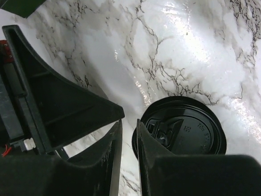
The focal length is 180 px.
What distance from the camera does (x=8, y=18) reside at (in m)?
0.278

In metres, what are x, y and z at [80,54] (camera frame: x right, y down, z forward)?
(-0.069, -0.059, 0.245)

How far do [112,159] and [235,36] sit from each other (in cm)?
18.0

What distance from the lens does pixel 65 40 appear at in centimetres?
25.0

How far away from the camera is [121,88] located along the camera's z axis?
232mm

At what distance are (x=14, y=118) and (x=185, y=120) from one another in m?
0.154

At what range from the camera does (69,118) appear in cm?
16.1

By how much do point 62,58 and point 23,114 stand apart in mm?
140

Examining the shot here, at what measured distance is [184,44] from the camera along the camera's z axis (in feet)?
0.652

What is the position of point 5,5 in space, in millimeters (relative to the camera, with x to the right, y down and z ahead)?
(-160, -118, 230)

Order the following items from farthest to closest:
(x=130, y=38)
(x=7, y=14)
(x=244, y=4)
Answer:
(x=7, y=14)
(x=130, y=38)
(x=244, y=4)

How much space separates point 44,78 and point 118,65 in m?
0.101

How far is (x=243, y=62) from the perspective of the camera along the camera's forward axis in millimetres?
182

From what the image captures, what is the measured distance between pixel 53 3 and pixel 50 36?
0.044 metres

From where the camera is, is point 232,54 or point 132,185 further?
point 132,185

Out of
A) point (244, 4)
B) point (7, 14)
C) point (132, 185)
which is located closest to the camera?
point (244, 4)

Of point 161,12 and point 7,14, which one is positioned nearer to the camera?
point 161,12

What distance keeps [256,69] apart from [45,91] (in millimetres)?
207

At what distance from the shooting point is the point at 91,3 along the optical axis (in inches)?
9.03

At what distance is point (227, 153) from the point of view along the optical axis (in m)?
0.199

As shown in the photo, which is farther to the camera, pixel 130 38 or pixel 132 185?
pixel 132 185

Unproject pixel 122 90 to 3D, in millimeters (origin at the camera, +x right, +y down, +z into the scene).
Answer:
(-10, -10, 232)

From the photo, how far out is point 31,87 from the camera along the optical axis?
0.140 meters
